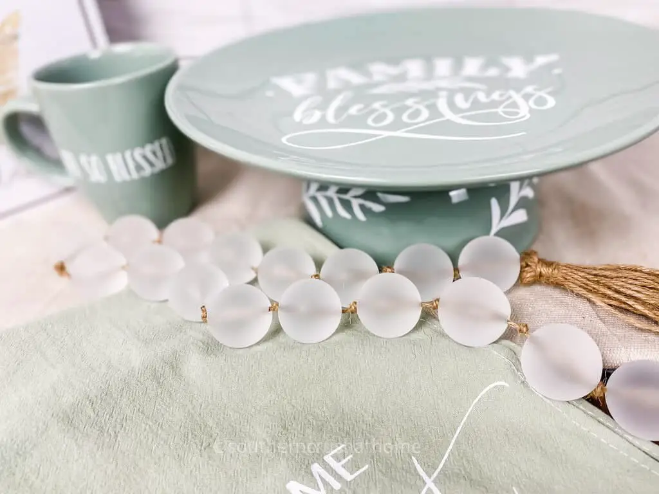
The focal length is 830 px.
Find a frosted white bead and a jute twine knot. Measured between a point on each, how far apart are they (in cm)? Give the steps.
Frosted white bead: at (561, 361), depth: about 25.5 cm
Jute twine knot: at (537, 269), depth: about 29.1 cm
Offset across the image: about 2.7 cm
Depth offset = 29.1 - 25.5 = 3.6 cm
Straight-line distance = sqrt(offset across the image^2 + depth offset^2) = sqrt(2.7^2 + 3.6^2) = 4.5 cm
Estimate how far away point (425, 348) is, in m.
0.272
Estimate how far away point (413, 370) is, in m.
0.265
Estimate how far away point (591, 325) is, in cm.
27.7
